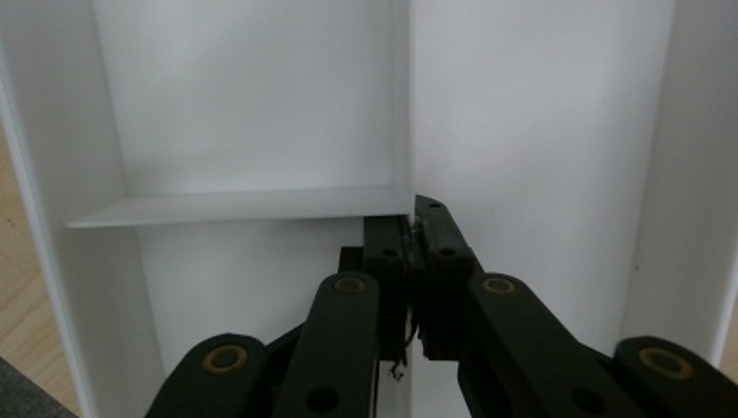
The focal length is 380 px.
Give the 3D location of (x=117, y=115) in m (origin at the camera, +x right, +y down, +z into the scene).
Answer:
(-0.067, -0.025, 0.099)

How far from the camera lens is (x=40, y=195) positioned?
0.076m

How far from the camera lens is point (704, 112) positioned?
0.096 meters

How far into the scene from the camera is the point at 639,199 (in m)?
0.113

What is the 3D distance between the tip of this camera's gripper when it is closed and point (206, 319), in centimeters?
6.6

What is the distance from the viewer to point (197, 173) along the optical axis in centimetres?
10.4

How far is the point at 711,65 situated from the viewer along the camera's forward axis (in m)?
0.095

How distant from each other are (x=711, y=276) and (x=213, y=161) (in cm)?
13.4

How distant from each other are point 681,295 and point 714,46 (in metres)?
0.066

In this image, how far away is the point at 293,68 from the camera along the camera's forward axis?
0.323 ft

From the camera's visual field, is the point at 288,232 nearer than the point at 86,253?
No

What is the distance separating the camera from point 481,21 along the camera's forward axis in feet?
0.320

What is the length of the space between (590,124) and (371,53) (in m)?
0.065

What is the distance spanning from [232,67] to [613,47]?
0.101m

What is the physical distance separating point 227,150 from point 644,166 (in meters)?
0.120

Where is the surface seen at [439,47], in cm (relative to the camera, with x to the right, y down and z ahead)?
(1.8, -4.2, 9.9)

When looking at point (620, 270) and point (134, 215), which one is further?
point (620, 270)

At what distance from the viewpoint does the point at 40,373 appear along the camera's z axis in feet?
0.392

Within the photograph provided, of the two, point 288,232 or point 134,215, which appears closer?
point 134,215

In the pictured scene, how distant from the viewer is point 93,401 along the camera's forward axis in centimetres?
8.9

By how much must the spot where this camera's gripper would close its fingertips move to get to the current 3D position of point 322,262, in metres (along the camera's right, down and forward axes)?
(-0.023, 0.008, 0.000)

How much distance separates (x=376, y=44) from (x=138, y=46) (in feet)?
0.197

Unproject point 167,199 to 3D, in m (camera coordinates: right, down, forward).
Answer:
(-0.054, -0.003, 0.101)

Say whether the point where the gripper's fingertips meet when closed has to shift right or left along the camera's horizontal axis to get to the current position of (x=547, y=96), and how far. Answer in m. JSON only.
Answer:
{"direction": "right", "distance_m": 0.040}

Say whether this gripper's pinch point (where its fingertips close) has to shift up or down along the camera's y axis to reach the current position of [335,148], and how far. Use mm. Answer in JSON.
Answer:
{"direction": "up", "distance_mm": 24}
